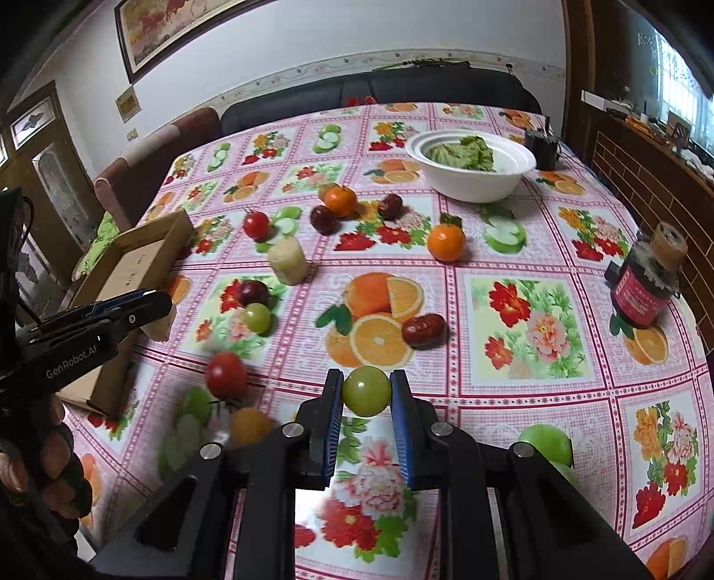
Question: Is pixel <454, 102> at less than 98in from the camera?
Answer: yep

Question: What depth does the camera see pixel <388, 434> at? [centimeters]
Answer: 14.9cm

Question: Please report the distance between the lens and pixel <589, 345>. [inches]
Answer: 6.1in

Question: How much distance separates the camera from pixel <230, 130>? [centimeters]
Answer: 127.4cm

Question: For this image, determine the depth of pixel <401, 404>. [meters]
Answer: 0.090m

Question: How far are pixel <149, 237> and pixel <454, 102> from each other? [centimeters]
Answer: 140.6cm

